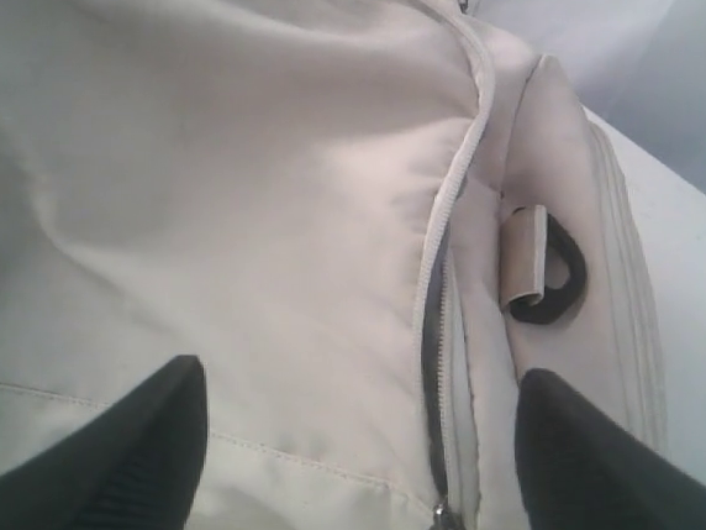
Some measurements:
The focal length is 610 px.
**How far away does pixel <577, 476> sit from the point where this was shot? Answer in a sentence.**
From the viewpoint of this photo, pixel <577, 476> is 9.3 cm away.

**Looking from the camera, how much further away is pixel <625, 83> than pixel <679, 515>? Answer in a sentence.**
Behind pixel <679, 515>, at a greater camera distance, sits pixel <625, 83>, by 46.8 cm.

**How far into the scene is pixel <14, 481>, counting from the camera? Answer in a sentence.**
Pixel <14, 481> has a depth from the camera of 7.5 cm.

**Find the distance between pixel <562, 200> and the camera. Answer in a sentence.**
Pixel <562, 200> is at a depth of 26.4 cm.

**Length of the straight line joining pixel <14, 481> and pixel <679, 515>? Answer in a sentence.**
Pixel <14, 481> and pixel <679, 515> are 7.9 cm apart.

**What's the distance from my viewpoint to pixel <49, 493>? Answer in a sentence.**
As far as I can tell, pixel <49, 493> is 7.2 cm from the camera.

